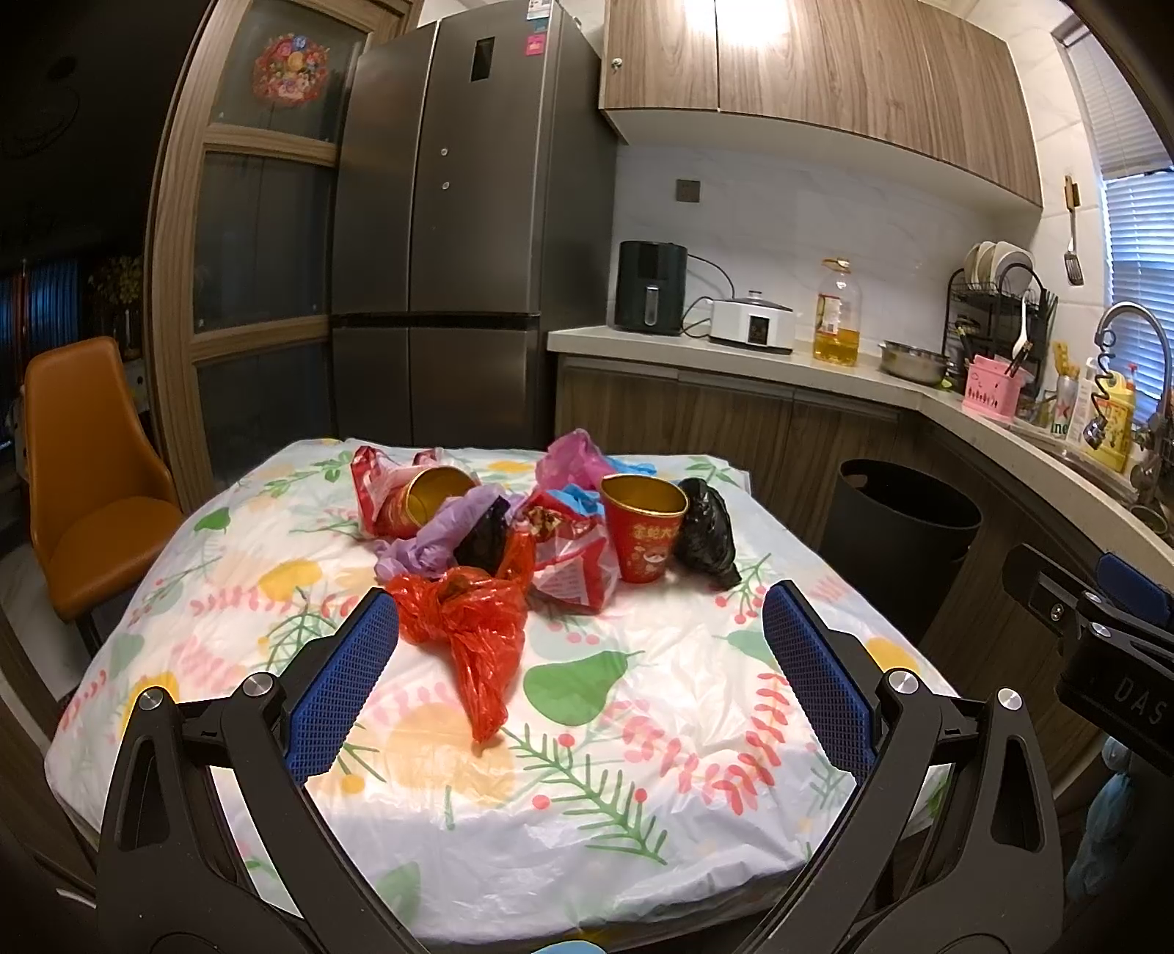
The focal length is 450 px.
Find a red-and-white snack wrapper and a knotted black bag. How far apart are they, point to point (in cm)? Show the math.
Red-and-white snack wrapper: at (575, 572), depth ≈ 33.8 cm
Knotted black bag: at (704, 534), depth ≈ 36.5 cm
Gap in the image plane ≈ 11.0 cm
Depth gap = 36.5 - 33.8 = 2.7 cm
Total distance = sqrt(gap in the image plane^2 + depth gap^2) = sqrt(11.0^2 + 2.7^2) = 11.3 cm
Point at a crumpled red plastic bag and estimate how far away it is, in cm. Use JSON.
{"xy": [469, 624], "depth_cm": 26.4}
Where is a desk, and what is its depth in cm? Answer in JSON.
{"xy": [439, 741], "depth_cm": 22.2}
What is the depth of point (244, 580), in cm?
30.9
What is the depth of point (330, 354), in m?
1.286
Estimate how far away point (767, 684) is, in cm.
29.6
